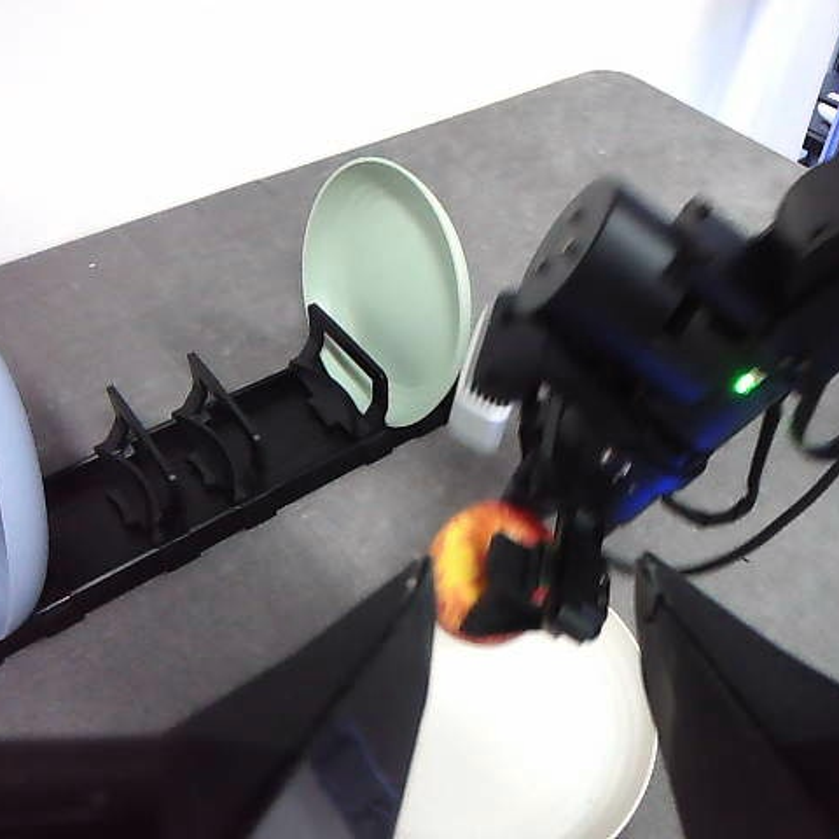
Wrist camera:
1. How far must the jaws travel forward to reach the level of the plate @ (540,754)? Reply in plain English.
Around 10.4 inches forward.
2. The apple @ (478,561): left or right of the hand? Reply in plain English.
Hmm, left.
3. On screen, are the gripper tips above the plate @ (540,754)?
Yes.
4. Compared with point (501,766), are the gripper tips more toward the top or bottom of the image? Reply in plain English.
The gripper tips are nearer the top of the image than point (501,766).
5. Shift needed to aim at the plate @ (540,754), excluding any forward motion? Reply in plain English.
Correction is 0.1 inches to the right and 11.2 inches down.
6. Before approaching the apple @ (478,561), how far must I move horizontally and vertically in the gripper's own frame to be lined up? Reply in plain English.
To center the apple @ (478,561) on the tool axis, the gripper moves 1.0 inches to the left and 4.4 inches down.
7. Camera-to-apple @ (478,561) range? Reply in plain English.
Somewhere near 13.9 inches.
